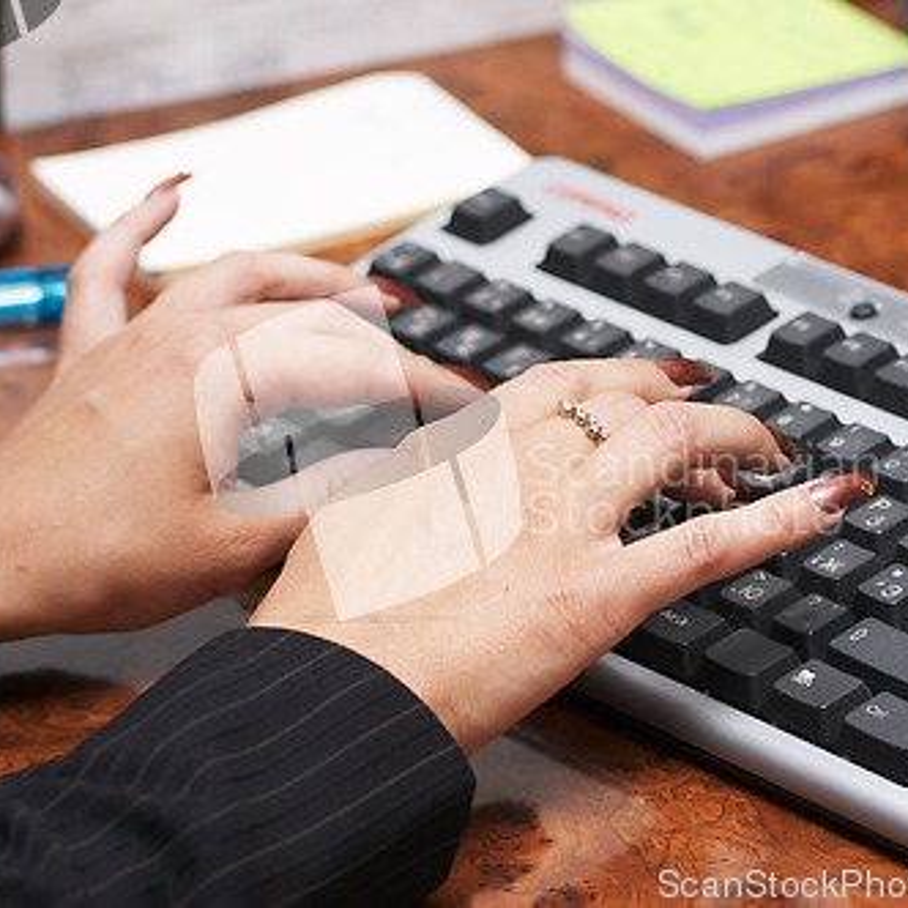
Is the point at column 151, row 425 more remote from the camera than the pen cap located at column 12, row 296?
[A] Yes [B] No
[B]
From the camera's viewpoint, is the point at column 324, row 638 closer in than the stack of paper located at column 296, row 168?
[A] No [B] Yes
[B]
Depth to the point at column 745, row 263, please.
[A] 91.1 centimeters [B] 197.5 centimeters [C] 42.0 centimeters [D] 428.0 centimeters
[A]
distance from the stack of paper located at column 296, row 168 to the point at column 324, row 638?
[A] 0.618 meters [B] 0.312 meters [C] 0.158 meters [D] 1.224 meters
[B]
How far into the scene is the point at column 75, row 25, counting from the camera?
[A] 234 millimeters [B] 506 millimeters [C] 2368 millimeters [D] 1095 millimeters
[D]
